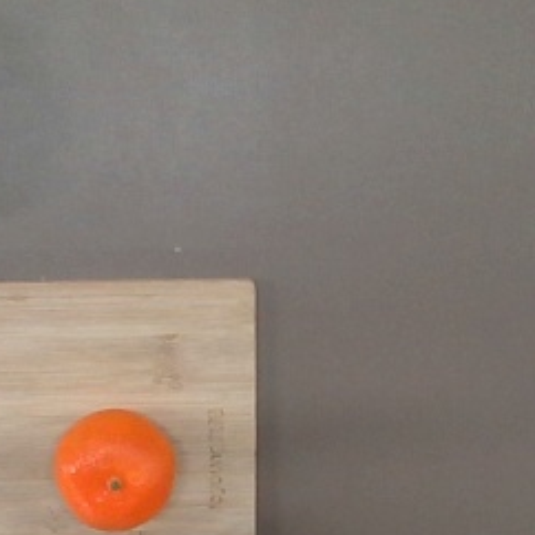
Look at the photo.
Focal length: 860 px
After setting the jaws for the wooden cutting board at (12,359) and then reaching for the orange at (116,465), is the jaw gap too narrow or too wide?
Too wide.

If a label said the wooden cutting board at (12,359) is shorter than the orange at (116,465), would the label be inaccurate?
Yes.

